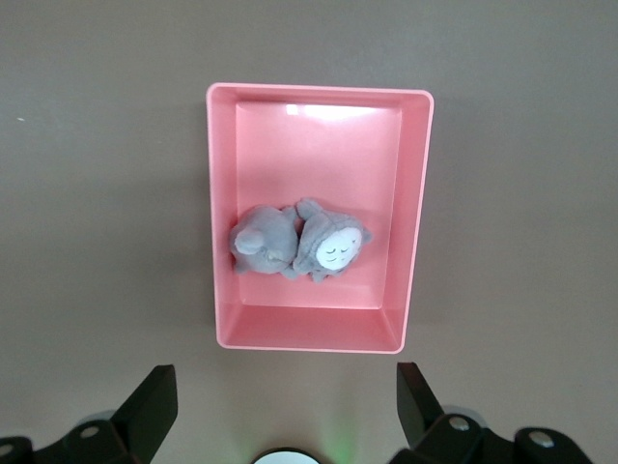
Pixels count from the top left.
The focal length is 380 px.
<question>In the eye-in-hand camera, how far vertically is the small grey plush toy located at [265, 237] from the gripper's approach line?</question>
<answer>1.9 centimeters up</answer>
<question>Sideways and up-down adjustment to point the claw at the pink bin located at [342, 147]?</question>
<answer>5.6 centimeters right and 13.5 centimeters up</answer>
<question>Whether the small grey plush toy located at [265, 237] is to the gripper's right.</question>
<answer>Nope</answer>
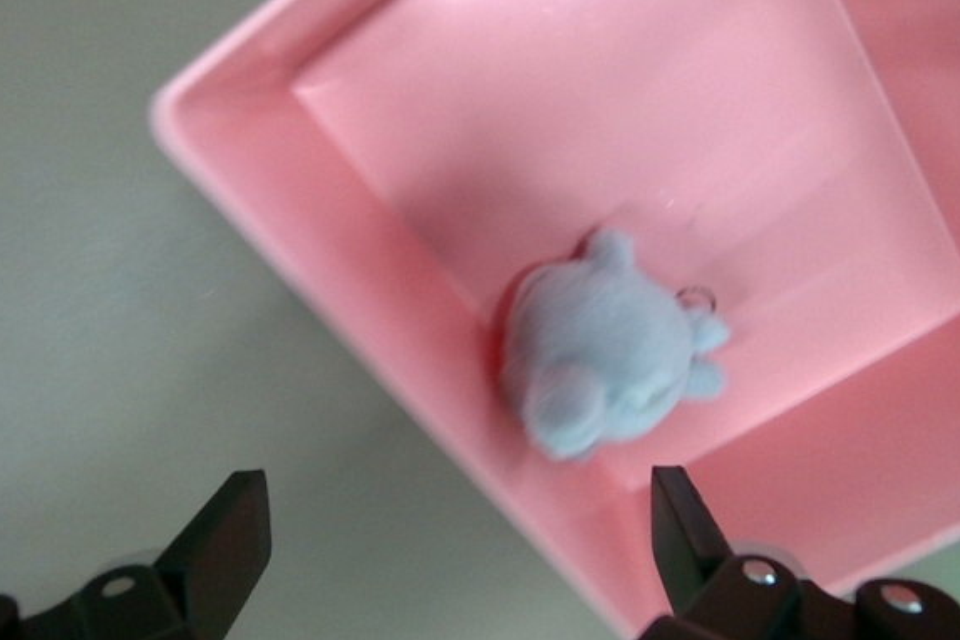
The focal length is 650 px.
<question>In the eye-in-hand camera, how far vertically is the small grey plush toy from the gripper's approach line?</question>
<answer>0.2 centimeters up</answer>
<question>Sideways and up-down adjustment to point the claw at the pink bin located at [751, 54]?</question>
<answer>12.2 centimeters right and 12.8 centimeters up</answer>
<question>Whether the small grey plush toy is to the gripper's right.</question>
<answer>Yep</answer>
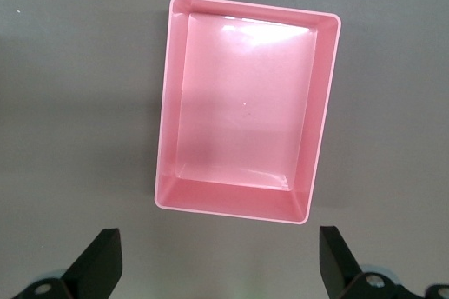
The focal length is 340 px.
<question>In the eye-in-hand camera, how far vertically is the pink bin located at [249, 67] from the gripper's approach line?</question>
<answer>8.4 centimeters up</answer>
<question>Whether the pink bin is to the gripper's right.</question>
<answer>Yep</answer>
